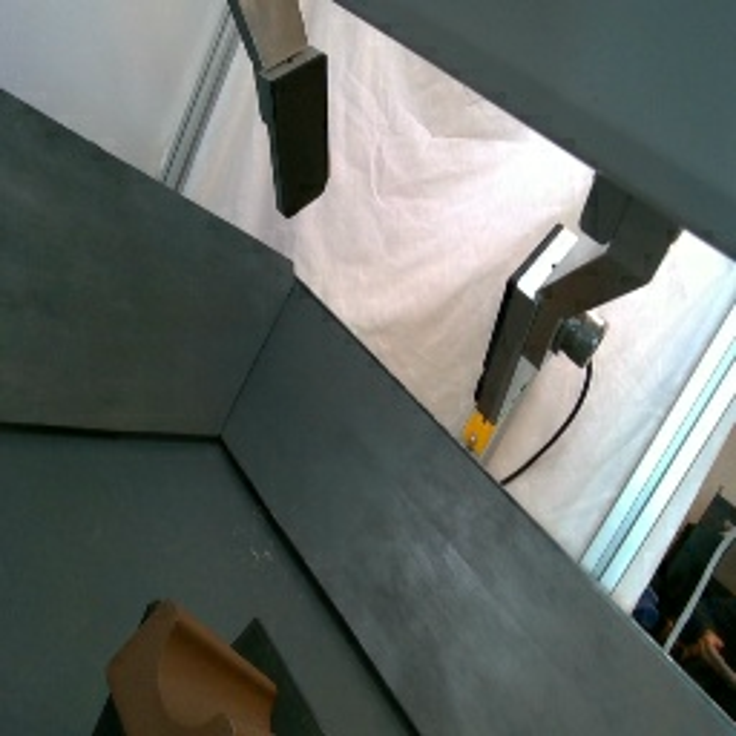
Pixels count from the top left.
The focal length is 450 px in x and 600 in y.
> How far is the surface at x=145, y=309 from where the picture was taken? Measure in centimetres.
About 45.4 cm.
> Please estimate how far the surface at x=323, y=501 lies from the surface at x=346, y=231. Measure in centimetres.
About 37.6 cm.
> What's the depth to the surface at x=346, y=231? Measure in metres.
About 0.735 m.
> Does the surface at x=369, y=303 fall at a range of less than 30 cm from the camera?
No.
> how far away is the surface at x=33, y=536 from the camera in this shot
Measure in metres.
About 0.300 m.
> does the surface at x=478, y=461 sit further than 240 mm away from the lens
Yes.
